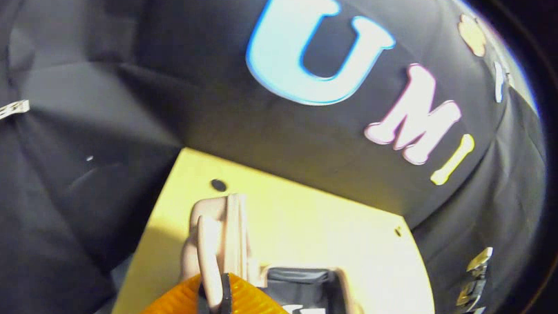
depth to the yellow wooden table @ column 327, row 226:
0.678 m
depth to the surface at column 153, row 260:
0.339 m
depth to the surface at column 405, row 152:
0.651 m
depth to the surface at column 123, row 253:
0.722 m
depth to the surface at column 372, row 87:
0.497 m
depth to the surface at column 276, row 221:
0.607 m
